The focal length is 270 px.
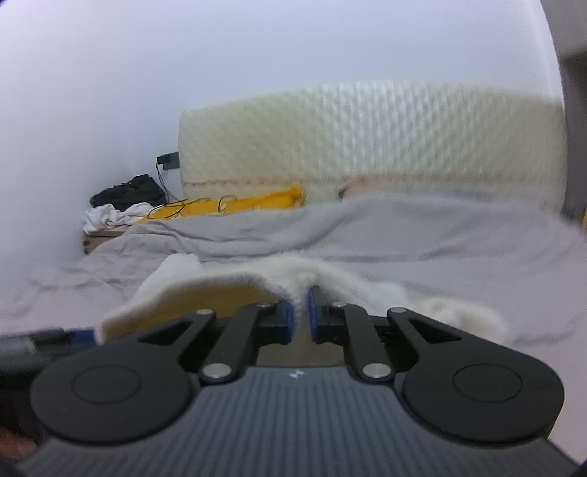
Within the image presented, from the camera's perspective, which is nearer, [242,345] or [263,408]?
[263,408]

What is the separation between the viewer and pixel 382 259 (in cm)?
58.2

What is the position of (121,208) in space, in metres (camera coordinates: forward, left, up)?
(1.235, 0.962, 0.110)

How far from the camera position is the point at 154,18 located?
1.125 metres

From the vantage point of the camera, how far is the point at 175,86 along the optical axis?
4.008ft

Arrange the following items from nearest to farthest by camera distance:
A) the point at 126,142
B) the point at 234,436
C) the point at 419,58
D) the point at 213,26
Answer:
1. the point at 234,436
2. the point at 419,58
3. the point at 213,26
4. the point at 126,142

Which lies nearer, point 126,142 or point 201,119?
point 201,119

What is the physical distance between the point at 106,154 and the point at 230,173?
92.8 centimetres

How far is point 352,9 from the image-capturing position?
0.878m

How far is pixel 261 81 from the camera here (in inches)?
42.92

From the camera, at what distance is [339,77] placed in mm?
993

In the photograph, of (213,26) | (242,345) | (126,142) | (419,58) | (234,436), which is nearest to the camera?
(234,436)

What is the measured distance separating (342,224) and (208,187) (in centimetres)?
73.6

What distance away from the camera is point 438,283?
461 millimetres

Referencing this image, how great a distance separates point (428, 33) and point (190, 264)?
123.4cm

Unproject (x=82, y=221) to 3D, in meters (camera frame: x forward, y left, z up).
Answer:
(1.175, 1.230, 0.038)

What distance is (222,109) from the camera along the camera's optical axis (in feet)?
3.561

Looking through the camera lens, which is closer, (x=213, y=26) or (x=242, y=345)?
(x=242, y=345)

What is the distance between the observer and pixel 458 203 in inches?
25.04

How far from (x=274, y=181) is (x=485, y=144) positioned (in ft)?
2.825

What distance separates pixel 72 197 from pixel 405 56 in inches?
70.29

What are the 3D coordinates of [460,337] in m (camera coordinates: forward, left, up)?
(0.066, -0.047, -0.032)

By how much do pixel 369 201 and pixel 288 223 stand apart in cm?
22.8
